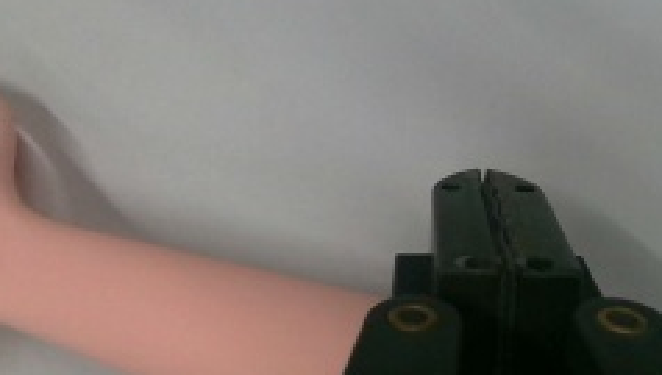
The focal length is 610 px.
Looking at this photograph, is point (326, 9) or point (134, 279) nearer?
point (134, 279)

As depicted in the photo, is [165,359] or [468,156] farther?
[468,156]

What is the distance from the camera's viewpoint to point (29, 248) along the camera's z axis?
5.15 inches

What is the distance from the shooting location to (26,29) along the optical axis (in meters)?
0.163

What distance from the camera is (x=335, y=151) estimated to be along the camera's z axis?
13.5cm

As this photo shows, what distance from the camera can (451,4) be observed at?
0.139 m

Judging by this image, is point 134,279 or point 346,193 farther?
point 346,193

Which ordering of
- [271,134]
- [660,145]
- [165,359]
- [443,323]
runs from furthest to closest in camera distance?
[271,134], [660,145], [165,359], [443,323]

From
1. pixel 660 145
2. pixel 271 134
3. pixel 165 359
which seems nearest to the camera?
pixel 165 359

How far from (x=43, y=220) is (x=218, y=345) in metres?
0.063

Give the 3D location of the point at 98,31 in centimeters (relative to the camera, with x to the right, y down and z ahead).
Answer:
(-5.6, -3.8, 15.8)

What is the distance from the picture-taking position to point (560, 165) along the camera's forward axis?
0.123 meters

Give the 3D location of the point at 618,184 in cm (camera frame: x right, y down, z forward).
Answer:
(6.0, -0.1, 11.9)

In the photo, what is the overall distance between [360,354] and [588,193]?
7.7cm

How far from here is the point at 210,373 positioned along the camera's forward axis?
0.093m

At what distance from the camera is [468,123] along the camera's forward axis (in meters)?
0.130

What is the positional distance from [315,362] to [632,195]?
7.5cm

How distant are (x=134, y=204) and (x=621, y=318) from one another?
0.355 ft

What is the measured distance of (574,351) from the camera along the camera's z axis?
0.066 metres

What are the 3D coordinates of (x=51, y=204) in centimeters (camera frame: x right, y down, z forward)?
(-6.2, 0.4, 14.7)

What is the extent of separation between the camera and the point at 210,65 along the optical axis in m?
0.148

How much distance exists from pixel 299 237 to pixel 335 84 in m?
0.036

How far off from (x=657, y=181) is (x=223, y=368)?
0.091 m
